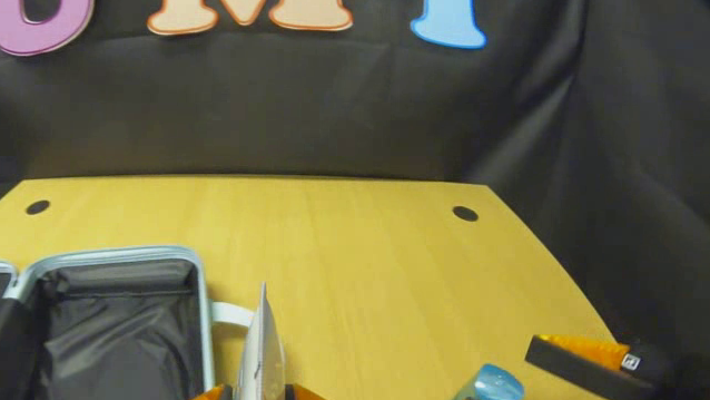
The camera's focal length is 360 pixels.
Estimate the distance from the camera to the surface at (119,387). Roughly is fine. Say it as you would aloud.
twenty-four centimetres
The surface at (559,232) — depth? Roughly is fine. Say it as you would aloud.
eighty-six centimetres
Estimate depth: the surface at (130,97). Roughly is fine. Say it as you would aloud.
fifty-two centimetres
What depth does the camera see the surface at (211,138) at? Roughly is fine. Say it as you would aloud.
sixty-two centimetres
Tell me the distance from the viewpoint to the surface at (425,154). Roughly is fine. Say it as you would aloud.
seventy-five centimetres
